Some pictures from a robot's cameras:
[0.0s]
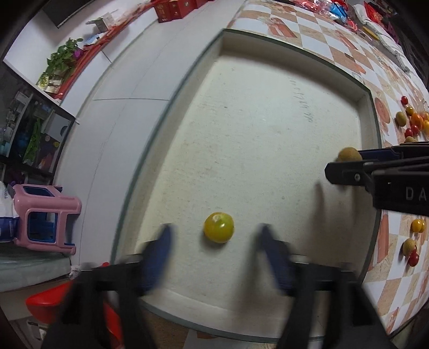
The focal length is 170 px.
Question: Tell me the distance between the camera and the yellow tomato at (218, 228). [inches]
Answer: 4.3in

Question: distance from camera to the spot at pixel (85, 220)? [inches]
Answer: 29.4in

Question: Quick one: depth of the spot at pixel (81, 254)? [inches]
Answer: 27.8in

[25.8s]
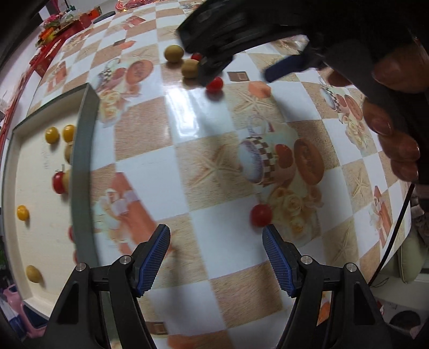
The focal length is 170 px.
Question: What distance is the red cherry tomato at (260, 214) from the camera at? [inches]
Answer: 5.3in

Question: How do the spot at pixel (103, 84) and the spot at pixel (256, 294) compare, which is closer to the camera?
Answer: The spot at pixel (256, 294)

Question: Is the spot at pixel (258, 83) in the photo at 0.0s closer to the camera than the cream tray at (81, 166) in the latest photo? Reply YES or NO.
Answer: NO

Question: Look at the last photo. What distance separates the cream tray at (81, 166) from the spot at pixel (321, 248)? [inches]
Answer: 10.6in

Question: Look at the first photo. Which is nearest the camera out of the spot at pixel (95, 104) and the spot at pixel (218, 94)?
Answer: The spot at pixel (218, 94)

